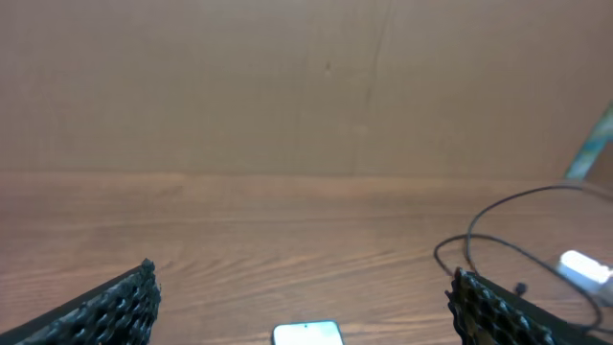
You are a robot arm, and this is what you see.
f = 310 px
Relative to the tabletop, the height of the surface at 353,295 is 0.0 cm.
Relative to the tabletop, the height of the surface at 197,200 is 0.0 cm.
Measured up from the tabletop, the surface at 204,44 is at 24.8 cm.
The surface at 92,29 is 25.0 cm above the tabletop.
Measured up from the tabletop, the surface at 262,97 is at 16.3 cm.
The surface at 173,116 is 11.6 cm above the tabletop.
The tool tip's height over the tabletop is 24.9 cm.
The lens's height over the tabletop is 32.2 cm.
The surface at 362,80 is 21.3 cm above the tabletop.
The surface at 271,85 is 18.8 cm above the tabletop.
